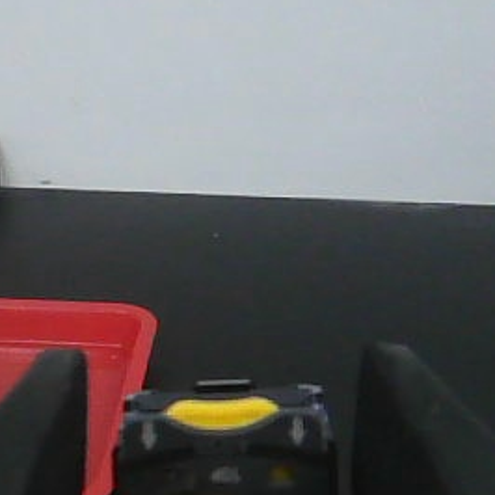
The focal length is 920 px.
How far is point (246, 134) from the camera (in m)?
1.119
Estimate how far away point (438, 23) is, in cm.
105.4
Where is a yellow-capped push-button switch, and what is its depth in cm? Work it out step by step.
Location: (196, 412)
Edges: (166, 415), (276, 412)
Size in the image = sqrt((276 - 166)^2 + (415 - 412)^2) = 110 px
Actual size ≈ 1.3 cm
Distance from the camera = focal length * actual size / size in the image = 920 * 1.3 / 110 = 10.9 cm
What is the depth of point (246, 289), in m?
0.894
